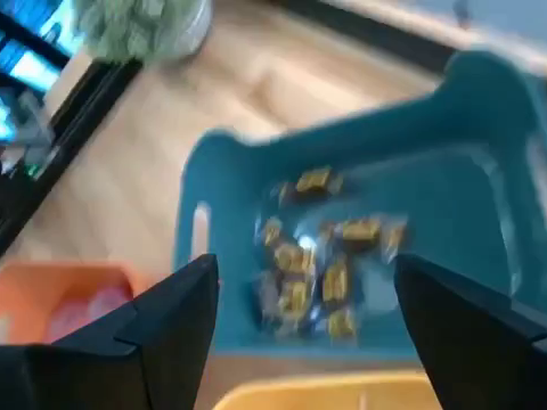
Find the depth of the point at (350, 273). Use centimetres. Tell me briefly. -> The point at (350, 273) appears at a camera distance of 25.1 centimetres.
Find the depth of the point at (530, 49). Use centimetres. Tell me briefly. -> The point at (530, 49) appears at a camera distance of 24.1 centimetres.
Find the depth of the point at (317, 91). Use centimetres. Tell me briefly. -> The point at (317, 91) appears at a camera distance of 32.2 centimetres.
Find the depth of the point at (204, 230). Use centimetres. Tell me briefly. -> The point at (204, 230) appears at a camera distance of 25.5 centimetres.
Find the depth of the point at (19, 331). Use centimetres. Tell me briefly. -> The point at (19, 331) appears at a camera distance of 33.6 centimetres.
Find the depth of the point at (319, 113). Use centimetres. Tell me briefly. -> The point at (319, 113) appears at a camera distance of 31.3 centimetres.
